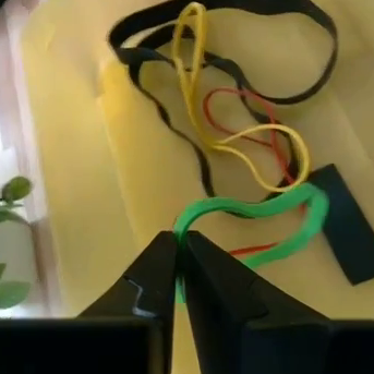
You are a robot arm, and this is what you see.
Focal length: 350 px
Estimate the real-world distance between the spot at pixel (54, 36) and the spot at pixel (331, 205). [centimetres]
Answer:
~20.0 centimetres
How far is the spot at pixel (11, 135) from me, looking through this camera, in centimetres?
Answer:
~30.0 centimetres
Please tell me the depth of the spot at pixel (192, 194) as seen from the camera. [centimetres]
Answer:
~22.0 centimetres
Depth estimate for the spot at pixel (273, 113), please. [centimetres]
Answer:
~20.4 centimetres
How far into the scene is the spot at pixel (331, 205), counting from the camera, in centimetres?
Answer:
~17.0 centimetres
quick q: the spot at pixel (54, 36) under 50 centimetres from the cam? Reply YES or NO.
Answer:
YES
